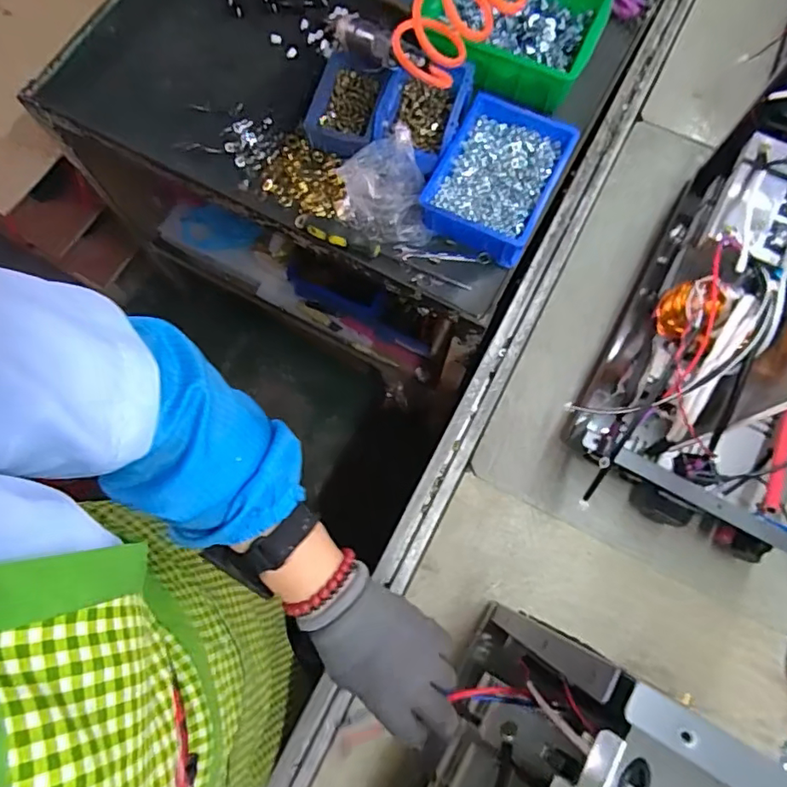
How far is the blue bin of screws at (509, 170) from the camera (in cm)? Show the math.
Edges: (527, 109), (461, 245)
Actual span ≈ 20.7 cm
Apparent span = √((527 - 461)² + (245 - 109)²) = 151 px
Focal length ≈ 550 px
Depth = focal length · actual span / apparent span = 550 · 20.7 / 151 = 75.4 cm
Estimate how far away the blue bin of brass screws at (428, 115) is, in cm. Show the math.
Edges: (471, 65), (417, 164)
Actual span ≈ 15.5 cm
Apparent span = √((471 - 417)² + (164 - 65)²) = 113 px
Depth = focal length · actual span / apparent span = 550 · 15.5 / 113 = 75.4 cm
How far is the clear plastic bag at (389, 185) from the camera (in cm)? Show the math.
Edges: (396, 123), (396, 244)
Actual span ≈ 16.3 cm
Apparent span = 244 - 123 = 121 px
Depth = focal length · actual span / apparent span = 550 · 16.3 / 121 = 74.1 cm
